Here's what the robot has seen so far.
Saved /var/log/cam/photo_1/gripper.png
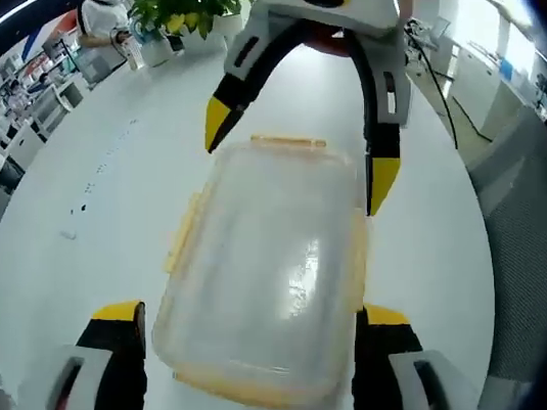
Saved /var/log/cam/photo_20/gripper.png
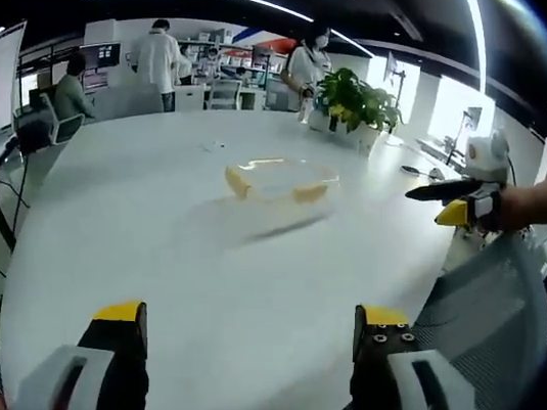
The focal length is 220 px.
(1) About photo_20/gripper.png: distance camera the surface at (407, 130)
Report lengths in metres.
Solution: About 4.401 m
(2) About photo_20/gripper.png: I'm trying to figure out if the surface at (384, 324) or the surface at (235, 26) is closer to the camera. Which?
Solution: The surface at (384, 324)
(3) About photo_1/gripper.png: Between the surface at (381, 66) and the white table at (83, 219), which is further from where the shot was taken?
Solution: The white table at (83, 219)
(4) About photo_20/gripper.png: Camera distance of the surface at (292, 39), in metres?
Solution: About 4.582 m
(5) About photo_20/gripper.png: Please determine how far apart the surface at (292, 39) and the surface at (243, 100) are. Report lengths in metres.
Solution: About 3.075 m
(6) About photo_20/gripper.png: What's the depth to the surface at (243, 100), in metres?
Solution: About 3.455 m
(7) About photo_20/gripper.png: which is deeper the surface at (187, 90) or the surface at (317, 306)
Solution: The surface at (187, 90)
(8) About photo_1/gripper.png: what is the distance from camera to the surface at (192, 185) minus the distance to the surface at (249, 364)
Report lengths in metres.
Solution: About 0.115 m
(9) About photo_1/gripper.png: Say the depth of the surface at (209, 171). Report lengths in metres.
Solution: About 0.263 m
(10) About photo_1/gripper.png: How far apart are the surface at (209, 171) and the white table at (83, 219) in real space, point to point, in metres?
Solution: About 0.225 m
